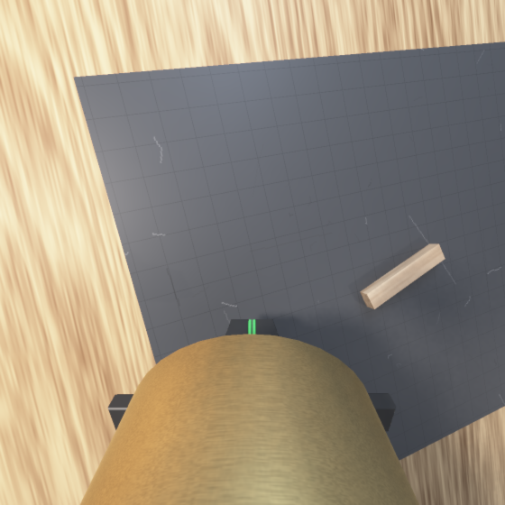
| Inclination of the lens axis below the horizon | 76° |
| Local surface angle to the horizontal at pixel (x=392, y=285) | 0° |
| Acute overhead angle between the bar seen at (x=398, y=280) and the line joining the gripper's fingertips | 29° |
